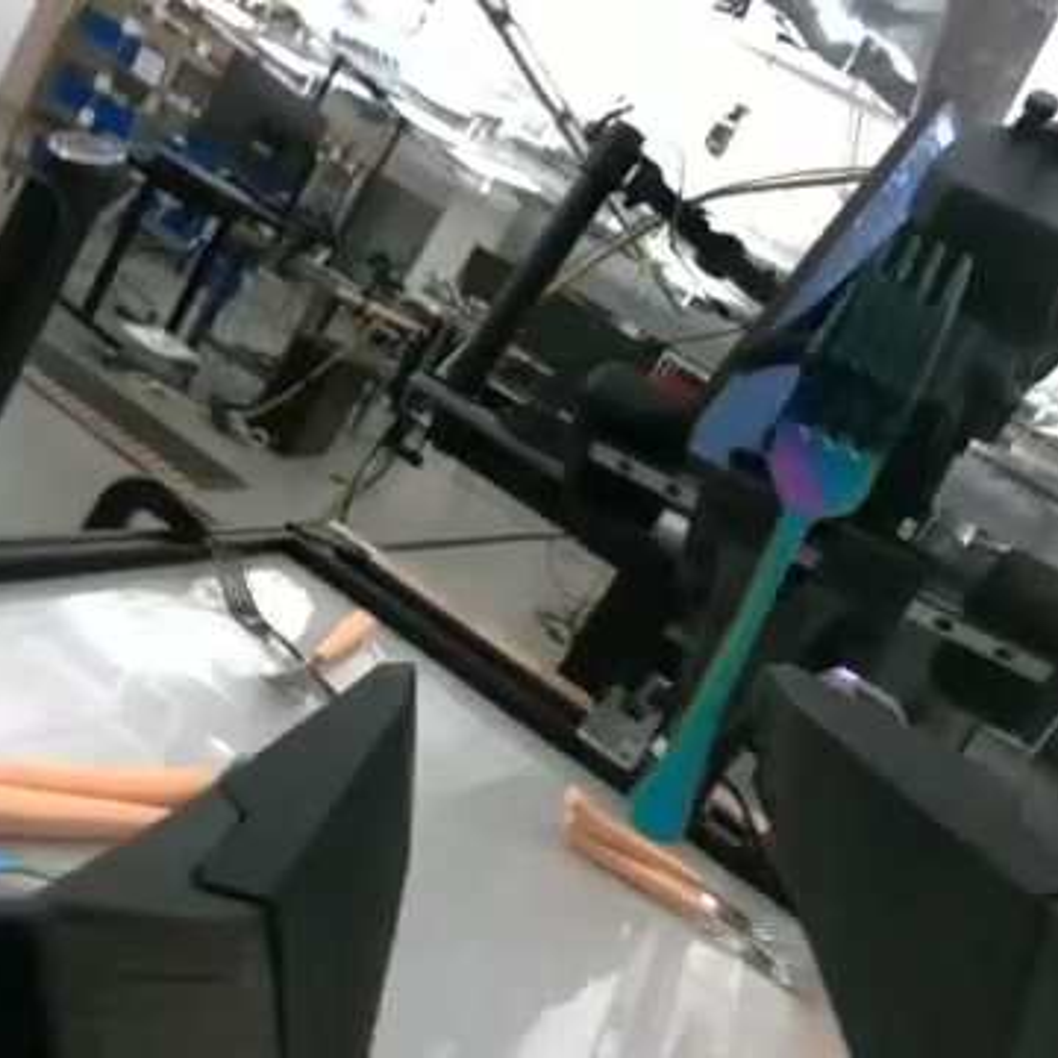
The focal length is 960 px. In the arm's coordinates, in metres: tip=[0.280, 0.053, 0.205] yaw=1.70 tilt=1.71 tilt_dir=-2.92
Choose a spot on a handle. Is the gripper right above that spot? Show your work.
Handle: pixel (697, 747)
Where the gripper would land: below the picture
Error right in the picture ~ 0.073 m
Error up in the picture ~ 0.147 m
Picture right, in the arm's axes = (cos(yaw), sin(yaw)) = (cos(1.70), sin(1.70)) = (-0.129, 0.992)
Picture up, in the arm's axes = (-sin(yaw), cos(yaw)) = (-0.992, -0.129)
Move = error right * picture right + error up * picture up = 0.073 * (-0.129, 0.992) + 0.147 * (-0.992, -0.129) = (-0.155, 0.053) m
Goal = tip + move = (0.280, 0.053) + (-0.155, 0.053) = (0.125, 0.106) m
Length of the move = sqrt((-0.155)**2 + 0.053**2) = 0.164 m
Lined up (within 0.02 m)? 0.164 >= 0.02, so no
